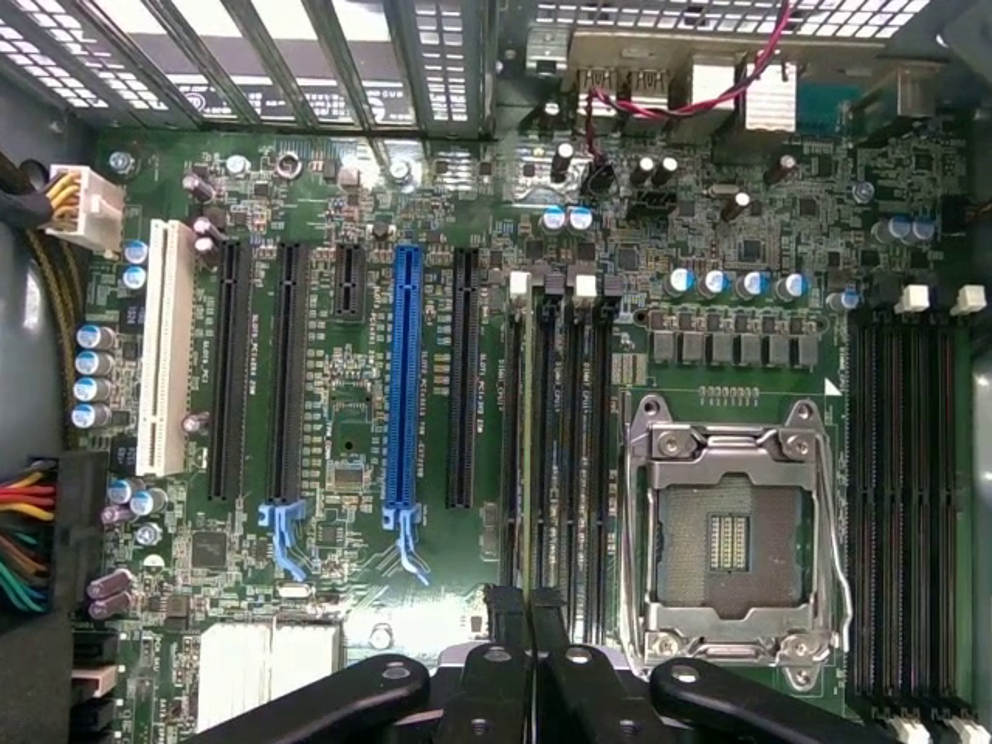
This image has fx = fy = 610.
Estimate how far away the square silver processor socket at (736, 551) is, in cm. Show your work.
Actual size ~ 8.2 cm
Edge pixels: (732, 663), (741, 426)
Size in the image = sqrt((741 - 732)**2 + (663 - 426)**2) = 237 px
Depth = focal length * actual size / size in the image = 610 * 8.2 / 237 = 21.1 cm
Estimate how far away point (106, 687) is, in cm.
20.2
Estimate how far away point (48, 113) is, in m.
0.201
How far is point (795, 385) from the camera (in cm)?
21.7
